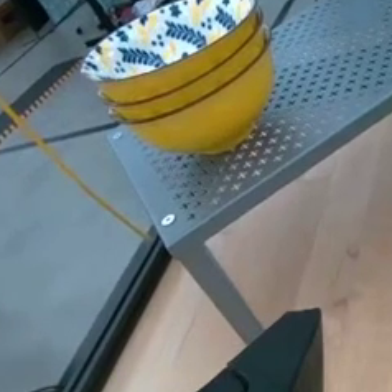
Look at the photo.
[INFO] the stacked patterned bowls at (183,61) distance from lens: 0.307 metres
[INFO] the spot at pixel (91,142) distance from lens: 3.158 metres
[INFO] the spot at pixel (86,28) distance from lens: 4.835 metres
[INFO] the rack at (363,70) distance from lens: 0.362 metres
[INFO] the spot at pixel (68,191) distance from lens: 2.837 metres
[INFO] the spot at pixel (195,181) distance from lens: 0.364 metres
